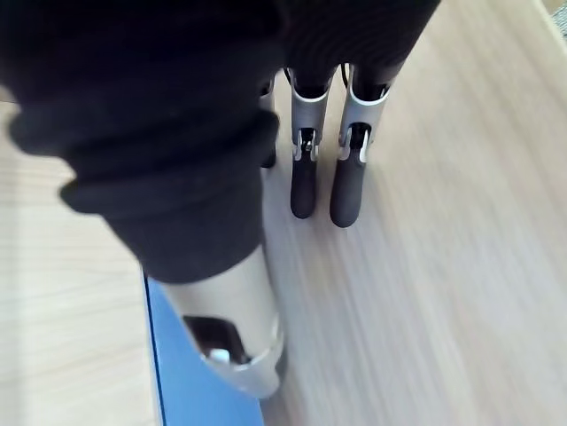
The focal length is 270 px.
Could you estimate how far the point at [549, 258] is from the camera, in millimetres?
75 mm
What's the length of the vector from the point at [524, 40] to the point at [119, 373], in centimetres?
37.6 cm
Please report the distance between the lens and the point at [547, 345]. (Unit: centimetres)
7.4 cm
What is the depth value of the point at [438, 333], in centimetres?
8.8 cm
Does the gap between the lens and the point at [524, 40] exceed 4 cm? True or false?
true
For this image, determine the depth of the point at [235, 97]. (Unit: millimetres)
46 mm
